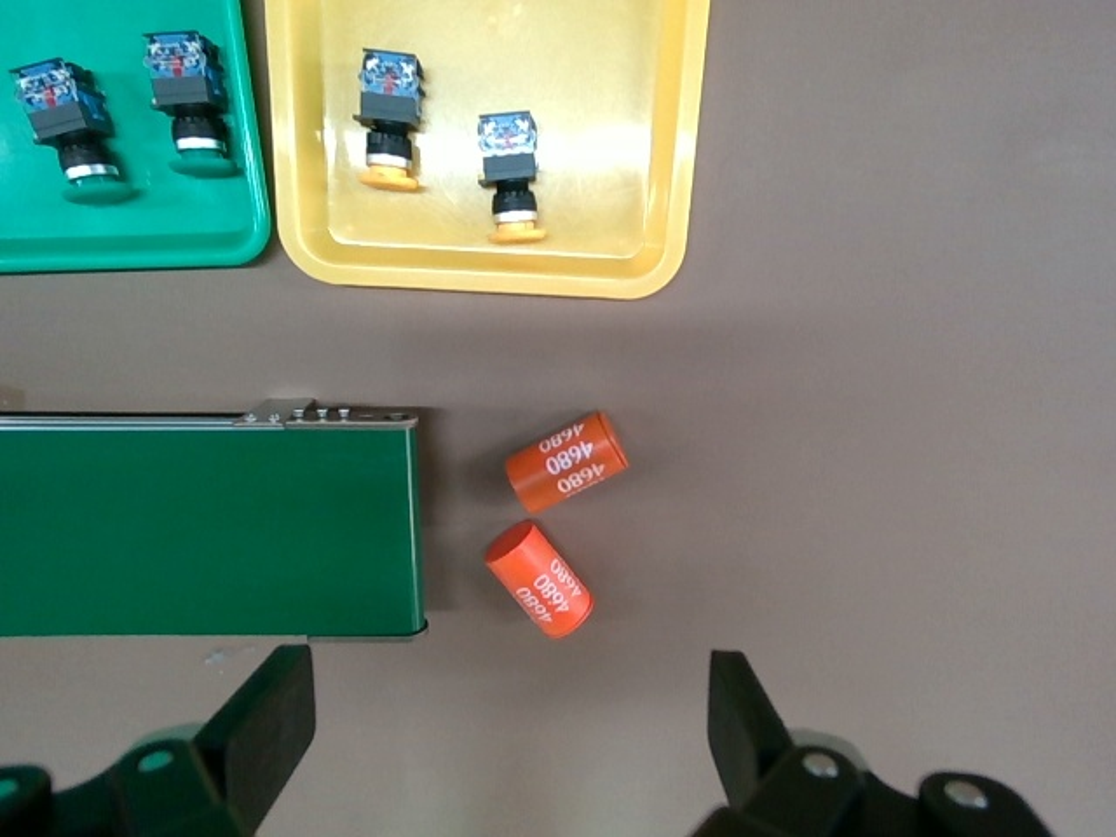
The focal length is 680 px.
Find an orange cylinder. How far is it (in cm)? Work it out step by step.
Pixel: (520, 558)
Edge pixels: (502, 534), (578, 626)
Apparent size = √((578 - 502)² + (626 - 534)²) = 119 px
Real size ≈ 9.0 cm
Depth = focal length · real size / apparent size = 680 · 9.0 / 119 = 51.4 cm
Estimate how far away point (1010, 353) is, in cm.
50.0
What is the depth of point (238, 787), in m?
0.115
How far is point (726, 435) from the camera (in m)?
0.512
